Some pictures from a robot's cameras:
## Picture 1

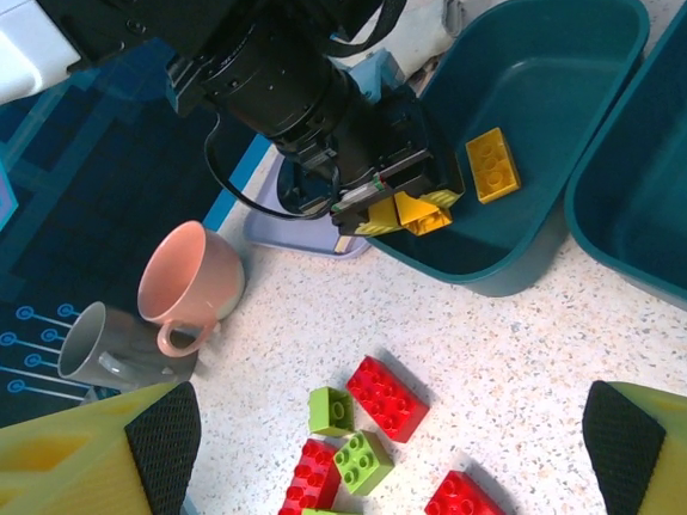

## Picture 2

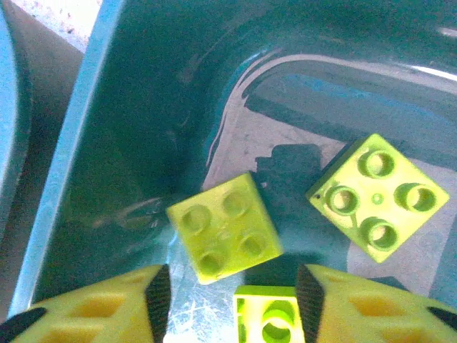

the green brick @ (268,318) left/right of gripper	right
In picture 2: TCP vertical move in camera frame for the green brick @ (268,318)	down
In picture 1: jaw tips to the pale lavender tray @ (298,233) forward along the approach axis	40.4 centimetres
